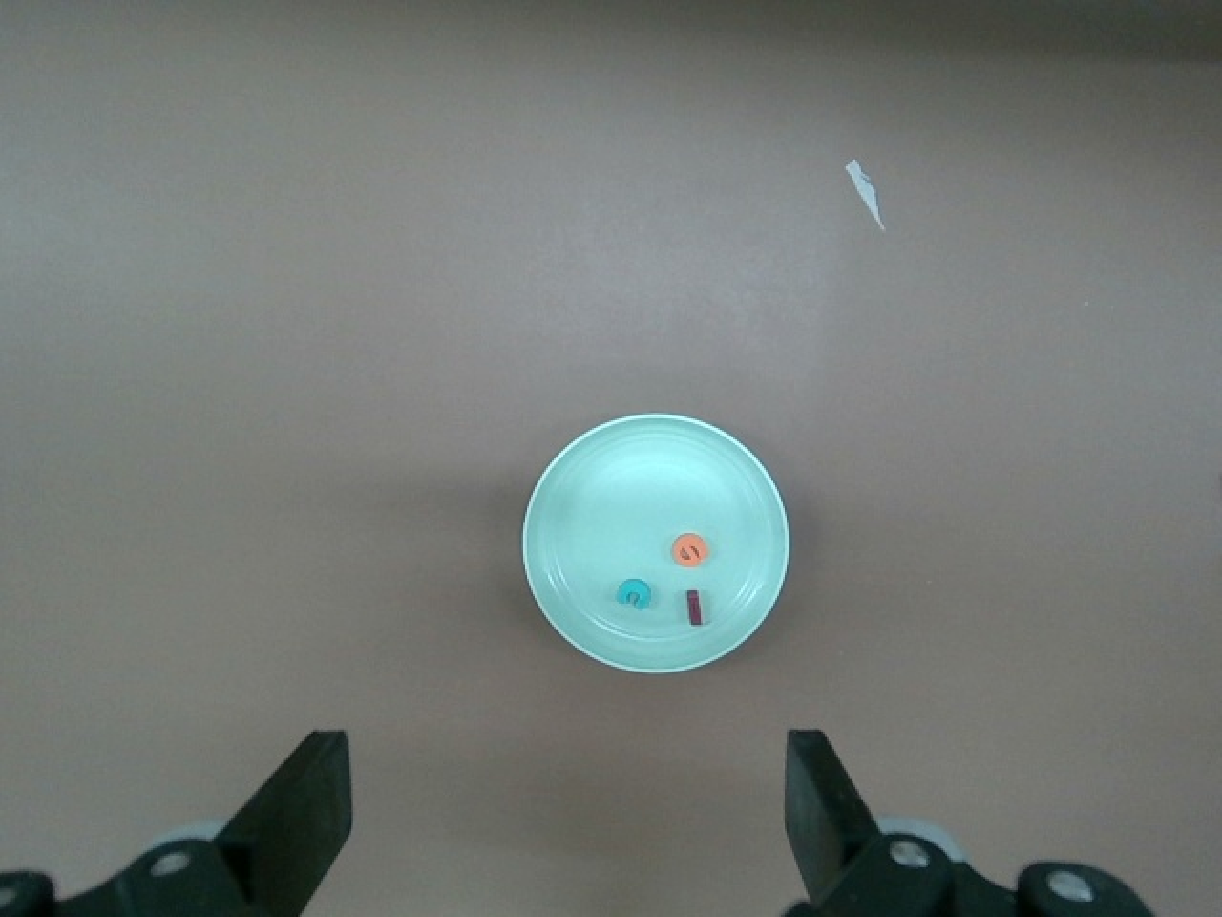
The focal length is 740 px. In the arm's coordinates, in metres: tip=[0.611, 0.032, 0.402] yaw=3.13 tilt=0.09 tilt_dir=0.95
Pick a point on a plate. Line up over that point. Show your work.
Plate: pixel (655, 511)
Going straight down, the gripper lands at: (629, 465)
Error right in the picture ≈ 0.019 m
Error up in the picture ≈ -0.036 m
Picture right, in the arm's axes = (cos(yaw), sin(yaw)) = (cos(3.13), sin(3.13)) = (-1.000, 0.012)
Picture up, in the arm's axes = (-sin(yaw), cos(yaw)) = (-0.012, -1.000)
Move = error right · picture right + error up · picture up = 0.019 · (-1.000, 0.012) + (-0.036) · (-0.012, -1.000) = (-0.019, 0.036) m
New position = tip + move = (0.611, 0.032) + (-0.019, 0.036) = (0.592, 0.068) m
Length of the move = √((-0.019)² + 0.036²) = 0.041 m
Lined up already (within 0.02 m)? 0.041 ≥ 0.02, so no
